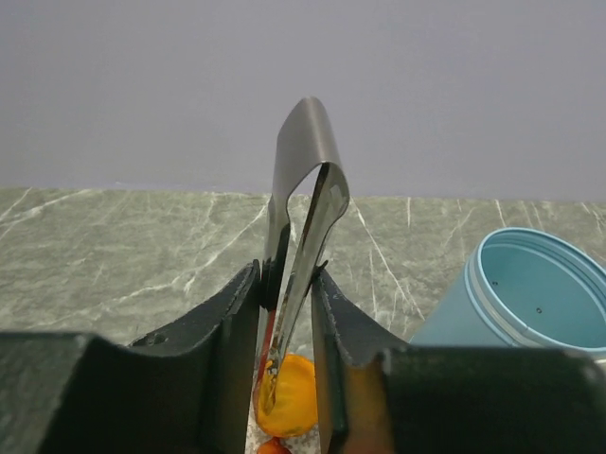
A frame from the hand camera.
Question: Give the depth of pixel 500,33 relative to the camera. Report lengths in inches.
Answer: 16

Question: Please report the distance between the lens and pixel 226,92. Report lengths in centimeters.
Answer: 42

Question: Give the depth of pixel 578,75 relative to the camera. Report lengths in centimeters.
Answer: 45

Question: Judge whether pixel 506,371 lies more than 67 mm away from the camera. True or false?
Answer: False

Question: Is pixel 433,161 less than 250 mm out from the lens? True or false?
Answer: False

